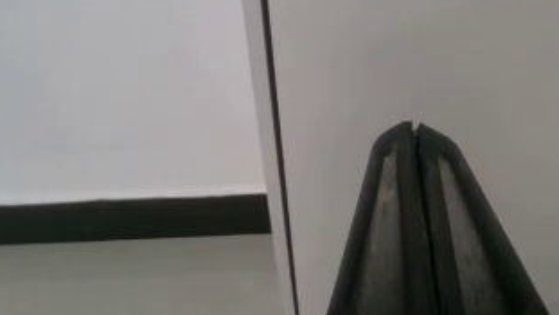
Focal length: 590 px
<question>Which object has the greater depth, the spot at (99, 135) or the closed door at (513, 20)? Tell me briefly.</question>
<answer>The spot at (99, 135), I'd say.</answer>
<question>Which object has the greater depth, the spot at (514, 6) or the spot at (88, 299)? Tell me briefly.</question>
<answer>The spot at (88, 299), I'd say.</answer>
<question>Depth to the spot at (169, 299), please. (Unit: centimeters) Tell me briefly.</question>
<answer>The depth is 80.0 centimetres.</answer>
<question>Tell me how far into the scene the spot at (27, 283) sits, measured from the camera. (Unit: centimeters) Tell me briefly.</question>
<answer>Roughly 83.8 centimetres from the viewpoint.</answer>
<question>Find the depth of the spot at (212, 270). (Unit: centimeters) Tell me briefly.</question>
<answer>Somewhere near 82.3 centimetres.</answer>
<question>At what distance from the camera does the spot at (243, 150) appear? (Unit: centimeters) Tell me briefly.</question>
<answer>Estimated at 77.0 centimetres.</answer>
